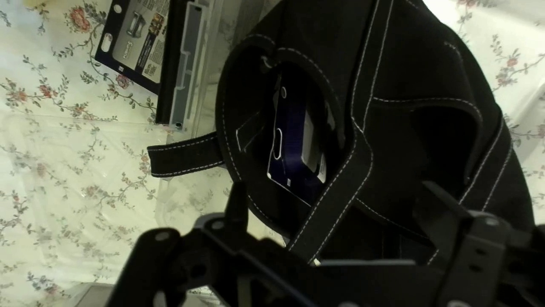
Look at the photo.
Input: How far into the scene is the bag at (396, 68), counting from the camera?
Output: 35.5 centimeters
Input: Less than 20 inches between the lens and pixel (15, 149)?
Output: no
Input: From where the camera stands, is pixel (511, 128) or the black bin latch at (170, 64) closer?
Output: the black bin latch at (170, 64)
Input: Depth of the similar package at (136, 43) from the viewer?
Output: 50.8 centimeters
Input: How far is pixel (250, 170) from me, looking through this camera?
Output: 28.8 centimeters
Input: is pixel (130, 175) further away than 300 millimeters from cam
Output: yes
